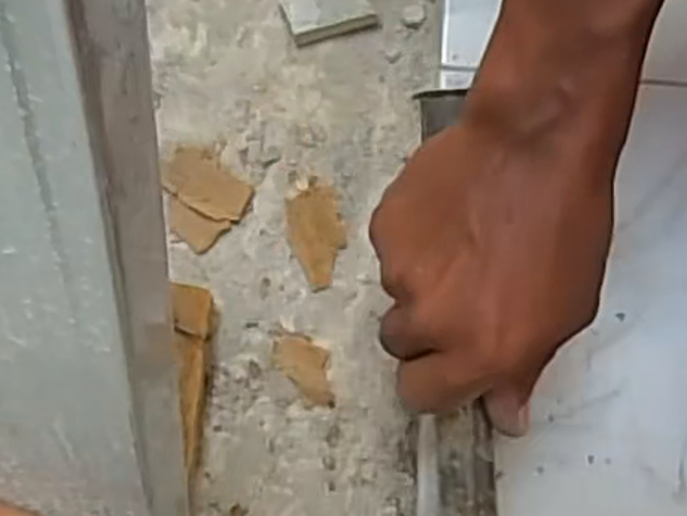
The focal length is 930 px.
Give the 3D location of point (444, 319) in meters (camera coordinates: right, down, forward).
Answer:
(0.035, 0.022, 0.328)

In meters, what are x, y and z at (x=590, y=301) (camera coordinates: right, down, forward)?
(0.089, 0.016, 0.339)

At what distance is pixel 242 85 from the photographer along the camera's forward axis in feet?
1.63

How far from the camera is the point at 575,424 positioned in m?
0.46

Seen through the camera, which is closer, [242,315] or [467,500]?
[467,500]

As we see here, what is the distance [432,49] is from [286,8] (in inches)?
3.22

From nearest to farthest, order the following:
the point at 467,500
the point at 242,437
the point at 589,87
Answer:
the point at 589,87 < the point at 467,500 < the point at 242,437

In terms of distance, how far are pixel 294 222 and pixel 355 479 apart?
0.435ft

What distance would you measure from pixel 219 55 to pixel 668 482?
1.034 ft

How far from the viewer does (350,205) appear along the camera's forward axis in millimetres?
487

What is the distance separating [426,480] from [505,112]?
8.29 inches

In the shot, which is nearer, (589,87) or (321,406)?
(589,87)

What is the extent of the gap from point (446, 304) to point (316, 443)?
0.16 metres

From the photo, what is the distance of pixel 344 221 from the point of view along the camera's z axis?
1.587 ft

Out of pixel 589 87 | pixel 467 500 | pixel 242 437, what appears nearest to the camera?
pixel 589 87

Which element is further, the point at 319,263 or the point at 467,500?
the point at 319,263

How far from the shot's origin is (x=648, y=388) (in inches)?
18.31

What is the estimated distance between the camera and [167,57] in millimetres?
497

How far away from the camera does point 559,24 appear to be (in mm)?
306

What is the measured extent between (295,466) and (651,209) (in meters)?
0.22

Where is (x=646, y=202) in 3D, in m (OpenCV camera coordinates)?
(0.153, -0.028, 0.478)

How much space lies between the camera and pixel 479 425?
37.1 cm

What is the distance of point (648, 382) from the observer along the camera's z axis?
466 millimetres
